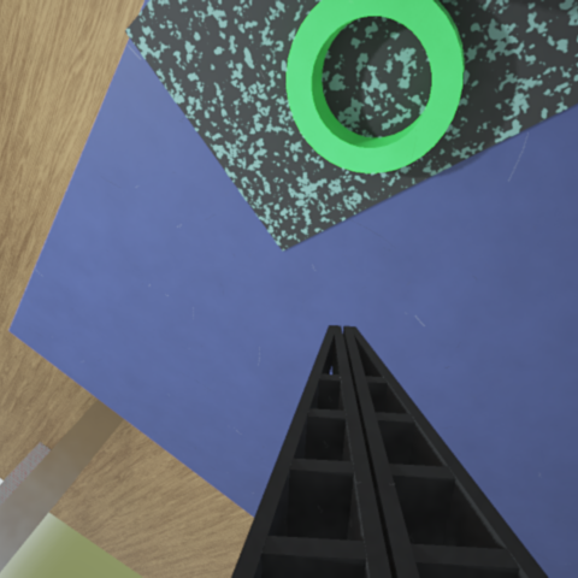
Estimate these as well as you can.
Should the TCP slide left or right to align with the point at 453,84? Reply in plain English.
With the gripper as reference, the point at 453,84 sits to the right.
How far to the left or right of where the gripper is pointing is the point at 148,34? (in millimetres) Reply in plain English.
The sideways correction needed to align the end effector with the point at 148,34 is 130 millimetres left.
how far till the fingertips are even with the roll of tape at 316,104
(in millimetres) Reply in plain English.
Along where the gripper points, the separation between its tips and the roll of tape at 316,104 is 215 millimetres.
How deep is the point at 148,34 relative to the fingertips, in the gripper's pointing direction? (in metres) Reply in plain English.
To be level with the point at 148,34, the gripper must still advance 0.263 metres.
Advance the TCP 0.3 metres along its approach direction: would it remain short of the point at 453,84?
no
